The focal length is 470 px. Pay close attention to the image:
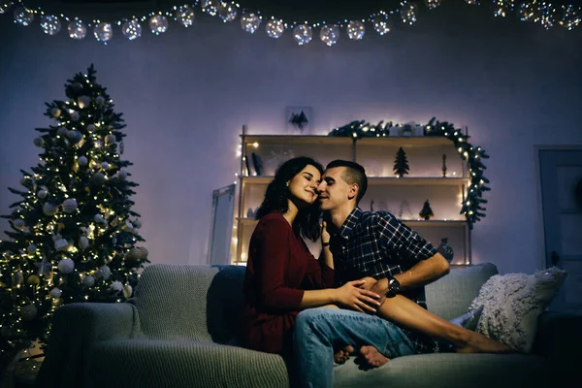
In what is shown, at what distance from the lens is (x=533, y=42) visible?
216 inches

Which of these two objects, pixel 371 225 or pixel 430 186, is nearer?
pixel 371 225

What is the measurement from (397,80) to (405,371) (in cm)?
428

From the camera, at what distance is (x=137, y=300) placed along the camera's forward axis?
8.14 ft

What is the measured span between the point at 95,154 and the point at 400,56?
11.7 ft

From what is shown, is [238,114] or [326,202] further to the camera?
[238,114]

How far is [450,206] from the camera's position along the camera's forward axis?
5199 millimetres

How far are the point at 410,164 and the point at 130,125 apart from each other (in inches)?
129

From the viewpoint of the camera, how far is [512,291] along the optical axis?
2018 mm

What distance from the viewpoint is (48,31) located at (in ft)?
13.9

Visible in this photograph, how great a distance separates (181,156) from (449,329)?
13.9ft

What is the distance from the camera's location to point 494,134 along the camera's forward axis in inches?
209

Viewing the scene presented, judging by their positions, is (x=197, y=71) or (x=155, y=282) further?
(x=197, y=71)

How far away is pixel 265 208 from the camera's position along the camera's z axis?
7.63 feet

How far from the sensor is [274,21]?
4.39 meters

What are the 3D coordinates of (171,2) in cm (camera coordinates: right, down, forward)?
(-143, -228, 565)

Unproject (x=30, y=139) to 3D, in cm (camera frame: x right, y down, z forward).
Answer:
(-309, -65, 563)

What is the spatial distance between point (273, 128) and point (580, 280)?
3645mm

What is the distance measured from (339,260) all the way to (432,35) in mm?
4216

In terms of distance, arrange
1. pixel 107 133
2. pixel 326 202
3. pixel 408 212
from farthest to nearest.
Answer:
pixel 408 212, pixel 107 133, pixel 326 202

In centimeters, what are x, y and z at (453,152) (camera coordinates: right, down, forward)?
(181, -46, 527)

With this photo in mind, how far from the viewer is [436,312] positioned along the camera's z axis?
97.0 inches

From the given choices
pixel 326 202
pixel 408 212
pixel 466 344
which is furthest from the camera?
pixel 408 212
